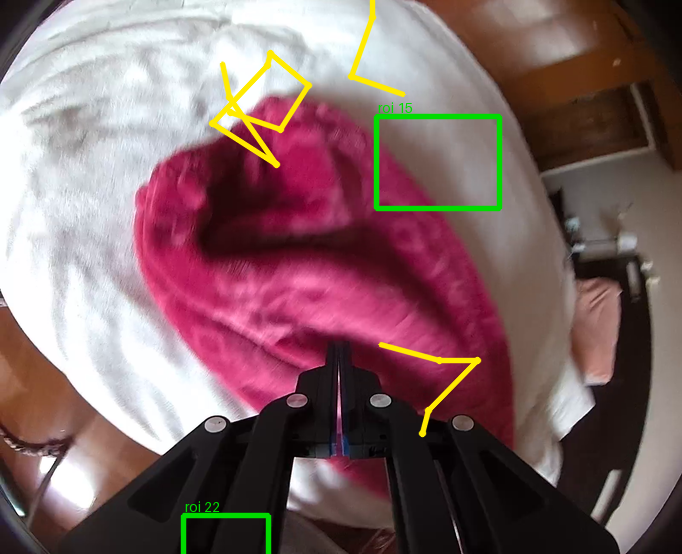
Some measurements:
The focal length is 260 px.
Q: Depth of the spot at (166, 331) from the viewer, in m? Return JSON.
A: {"value_m": 0.171}
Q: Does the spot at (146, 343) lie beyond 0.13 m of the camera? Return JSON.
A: {"value": true}
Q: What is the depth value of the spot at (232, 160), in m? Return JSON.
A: {"value_m": 0.167}
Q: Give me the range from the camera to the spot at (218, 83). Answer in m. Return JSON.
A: {"value_m": 0.191}
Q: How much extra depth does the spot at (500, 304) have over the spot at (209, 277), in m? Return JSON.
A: {"value_m": 0.205}
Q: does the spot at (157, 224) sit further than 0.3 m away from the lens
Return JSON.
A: {"value": false}
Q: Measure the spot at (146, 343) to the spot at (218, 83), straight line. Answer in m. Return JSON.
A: {"value_m": 0.256}
